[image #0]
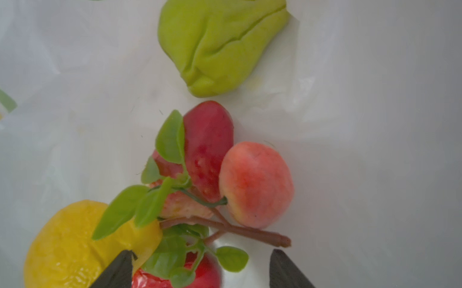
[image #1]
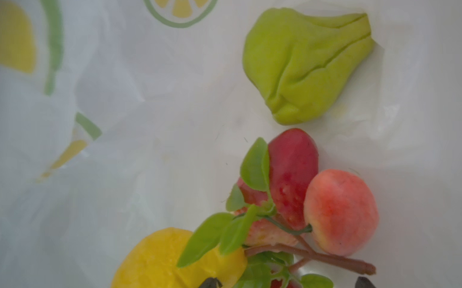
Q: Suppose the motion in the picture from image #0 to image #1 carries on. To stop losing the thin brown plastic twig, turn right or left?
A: right
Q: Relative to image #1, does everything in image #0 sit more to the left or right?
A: left
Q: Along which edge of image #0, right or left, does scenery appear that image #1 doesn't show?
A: right
